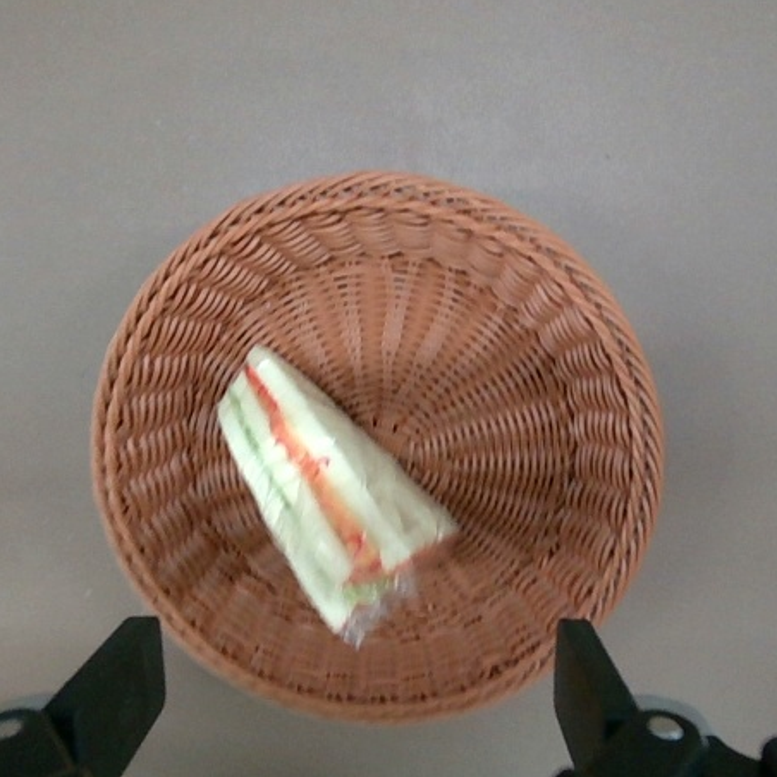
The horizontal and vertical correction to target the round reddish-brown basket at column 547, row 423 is 3.5 inches right and 0.5 inches up.
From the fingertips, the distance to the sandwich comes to 5.4 inches.
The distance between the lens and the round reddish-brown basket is 14.7 inches.
